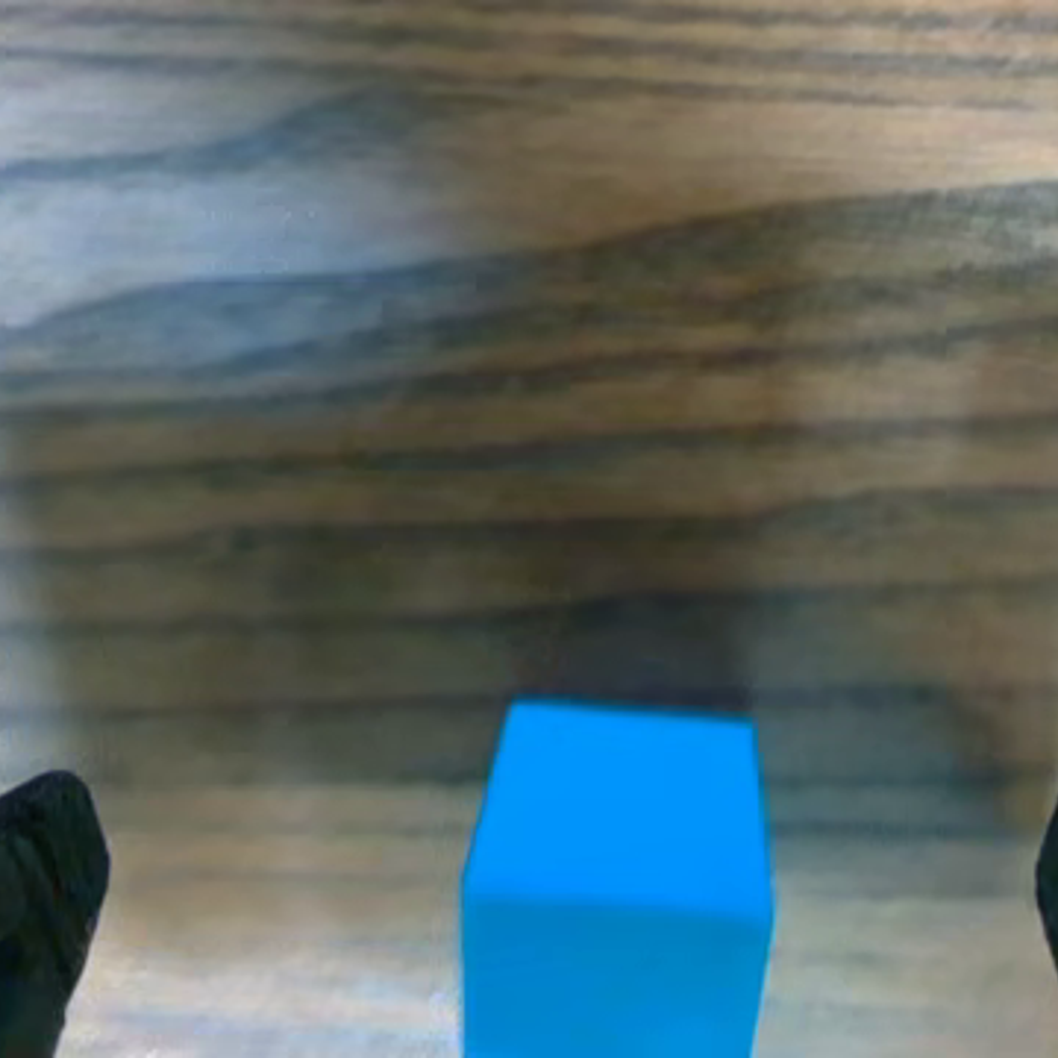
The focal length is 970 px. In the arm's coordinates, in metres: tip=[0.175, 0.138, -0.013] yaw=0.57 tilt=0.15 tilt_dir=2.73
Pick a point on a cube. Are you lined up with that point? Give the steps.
Cube: at (615, 900)
Where the gripper would land: (568, 834)
Offset right in the picture ≈ 0.005 m
Offset up in the picture ≈ 0.010 m (measured in the arm's xy plane; from this camera angle, the point appears below the landing spot)
Picture right, in the arm's axes = (cos(yaw), sin(yaw)) = (cos(0.57), sin(0.57)) = (0.842, 0.540)
Picture up, in the arm's axes = (-sin(yaw), cos(yaw)) = (-0.540, 0.842)
Move = offset right · picture right + offset up · picture up = 0.005 · (0.842, 0.540) + 0.010 · (-0.540, 0.842) = (-0.001, 0.011) m
Goal = tip + move = (0.175, 0.138) + (-0.001, 0.011) = (0.174, 0.149) m
Length of the move = √((-0.001)² + 0.011²) = 0.011 m
Lined up (within 0.02 m)? 0.011 < 0.02, so yes
